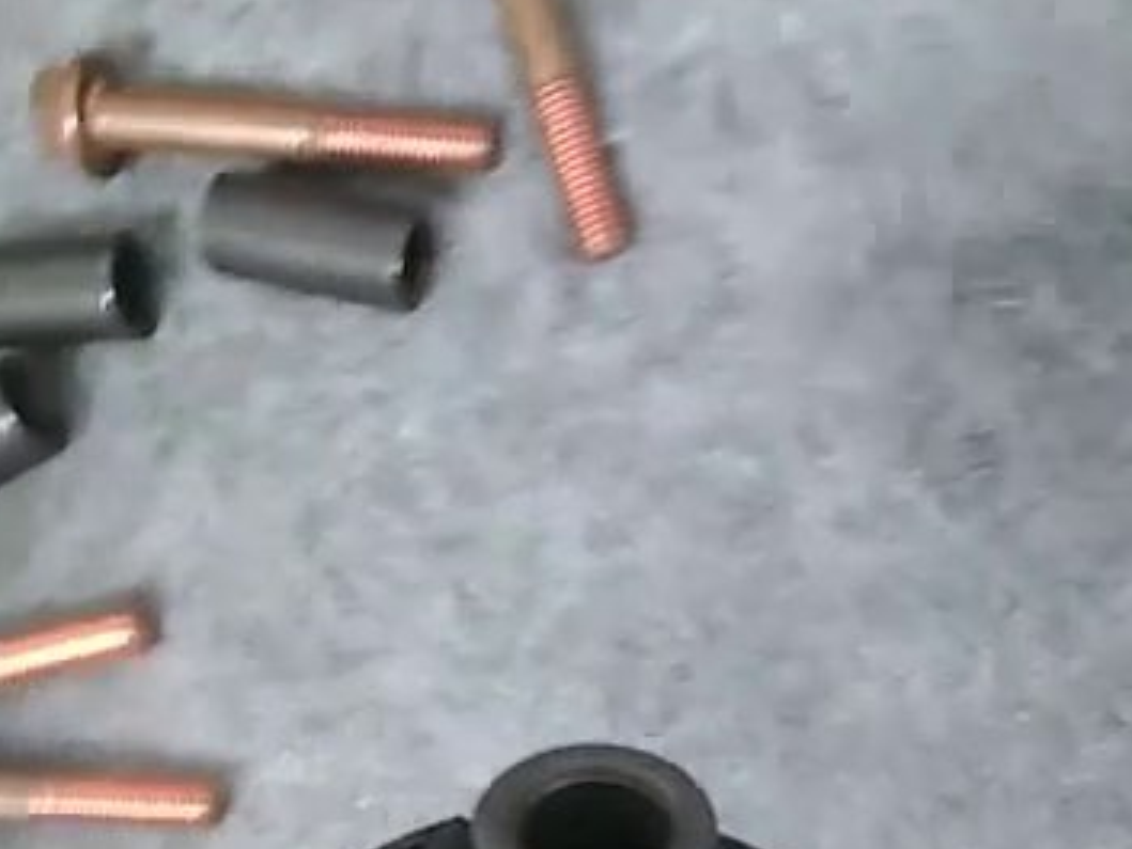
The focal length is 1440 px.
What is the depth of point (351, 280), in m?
0.230
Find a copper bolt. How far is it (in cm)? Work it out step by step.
Location: (101, 120)
Edge pixels: (36, 115), (482, 115)
Size in pixels = 482 − 36 = 446 px
Actual size ≈ 7.1 cm
Depth = focal length × actual size / size in pixels = 1440 × 7.1 / 446 = 22.9 cm
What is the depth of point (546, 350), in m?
0.241
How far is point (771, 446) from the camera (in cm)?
23.7
